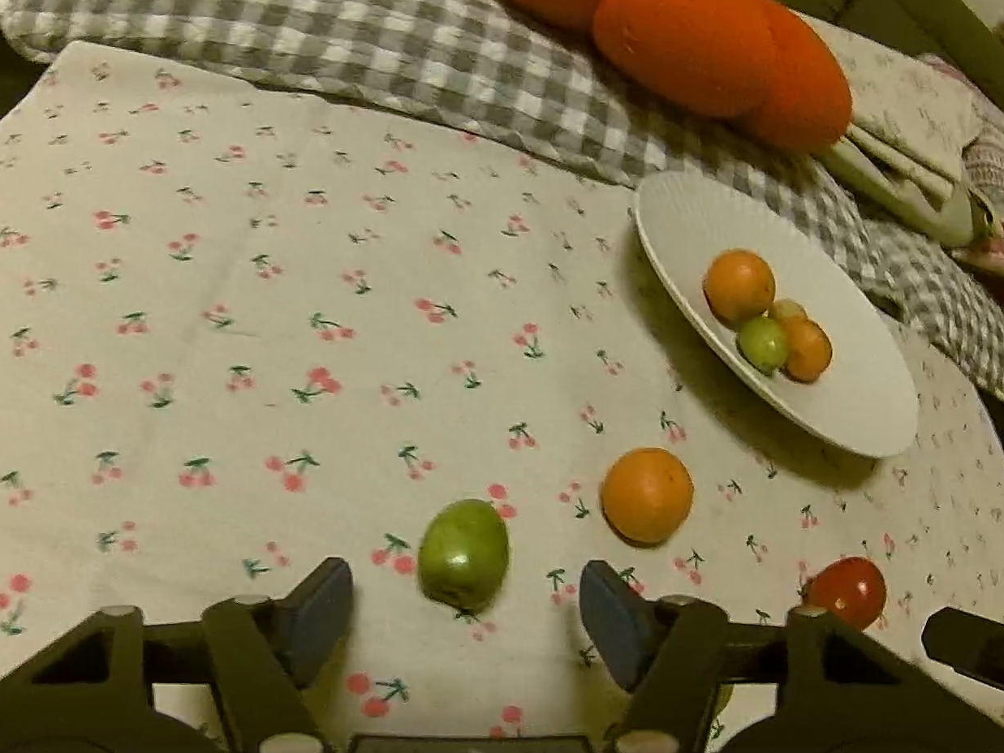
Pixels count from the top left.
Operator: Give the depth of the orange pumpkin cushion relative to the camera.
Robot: 302 mm
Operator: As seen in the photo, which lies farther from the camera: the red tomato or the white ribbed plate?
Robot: the white ribbed plate
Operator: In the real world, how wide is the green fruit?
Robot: 26 mm
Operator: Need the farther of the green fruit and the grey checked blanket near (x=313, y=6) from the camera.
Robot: the grey checked blanket
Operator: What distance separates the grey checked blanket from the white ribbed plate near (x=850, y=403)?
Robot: 404 mm
